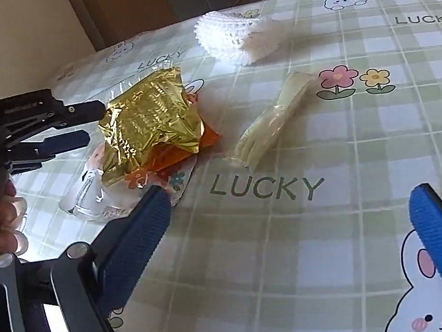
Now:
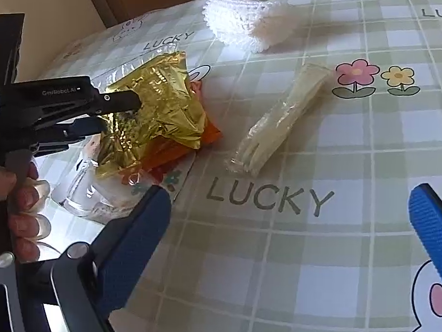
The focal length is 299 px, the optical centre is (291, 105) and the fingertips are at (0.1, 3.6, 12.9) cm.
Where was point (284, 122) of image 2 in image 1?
[275, 123]
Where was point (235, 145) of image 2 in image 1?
[232, 146]
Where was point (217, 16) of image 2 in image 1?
[208, 33]
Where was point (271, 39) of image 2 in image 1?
[258, 52]
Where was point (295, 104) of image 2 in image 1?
[284, 107]
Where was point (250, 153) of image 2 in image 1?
[246, 151]
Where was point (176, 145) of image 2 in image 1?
[177, 150]
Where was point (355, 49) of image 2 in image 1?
[335, 57]
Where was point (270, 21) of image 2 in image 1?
[257, 36]
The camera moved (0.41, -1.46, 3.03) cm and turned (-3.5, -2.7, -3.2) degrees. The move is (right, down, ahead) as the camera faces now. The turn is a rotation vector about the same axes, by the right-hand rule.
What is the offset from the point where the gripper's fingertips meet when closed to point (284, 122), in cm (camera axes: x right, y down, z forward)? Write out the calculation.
In image 1: (275, 123)
Lens distortion: small
Corrected for the turn = (275, 123) rotated by (3.5, 2.7, 3.2) degrees = (289, 104)
Shift in y = 104 - 122 = -18 px
Pixels from centre = 104 - 105 = -1 px
Depth = (focal length * move down - pixels from centre * move ahead) / shift = (299 * (-1.46) - (-1) * 3.03) / (-18) = (-436.54 - (-3.03)) / (-18) = -433.51 / (-18) = 24.1 cm
Right of the camera = (x - centre x) * depth / focal length = (284 - 291) * 24.1 / 299 = -0.6 cm
Down from the camera = (y - centre y) * depth / focal length = (122 - 105) * 24.1 / 299 = 1.4 cm
Offset = (right, down, depth) - fingertips = (-0.6, 1.4, 24.1) - (0.1, 3.6, 12.9) = (-0.7, -2.2, 11.2) cm
Is that point where the fingertips would close? no
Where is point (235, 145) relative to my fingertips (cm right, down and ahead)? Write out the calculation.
In image 1: (232, 146)
Lens distortion: small
Corrected for the turn = (232, 146) rotated by (3.5, 2.7, 3.2) degrees = (245, 124)
Shift in y = 124 - 145 = -21 px
Pixels from centre = 124 - 105 = 19 px
Depth = (focal length * move down - pixels from centre * move ahead) / shift = (299 * (-1.46) - 19 * 3.03) / (-21) = (-436.54 - 57.57) / (-21) = -494.11 / (-21) = 23.5 cm
Right of the camera ≈ -4.5 cm
Down from the camera ≈ 3.3 cm
Offset = (right, down, depth) - fingertips = (-4.5, 3.3, 23.5) - (0.1, 3.6, 12.9) = (-4.6, -0.3, 10.6) cm
Is that point where the fingertips would close? no
